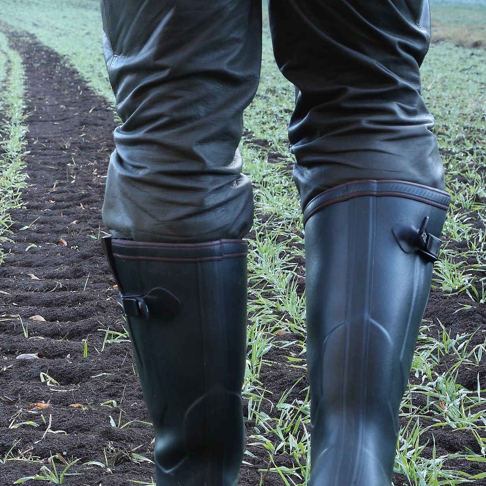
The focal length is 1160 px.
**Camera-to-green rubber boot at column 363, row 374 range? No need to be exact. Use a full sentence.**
The green rubber boot at column 363, row 374 sits about 44 inches away.

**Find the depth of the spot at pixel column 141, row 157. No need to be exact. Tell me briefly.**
Somewhere near 45 inches.

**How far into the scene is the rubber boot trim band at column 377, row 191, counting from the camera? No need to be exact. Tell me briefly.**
45 inches or so.

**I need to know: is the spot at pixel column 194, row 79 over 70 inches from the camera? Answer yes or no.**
No

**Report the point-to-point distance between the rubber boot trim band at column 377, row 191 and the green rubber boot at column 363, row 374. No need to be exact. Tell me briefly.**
7 inches or so.

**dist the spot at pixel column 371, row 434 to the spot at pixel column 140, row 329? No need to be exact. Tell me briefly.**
Roughly 10 inches.

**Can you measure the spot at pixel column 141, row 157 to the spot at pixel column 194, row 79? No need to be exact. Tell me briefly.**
Best guess: 4 inches.

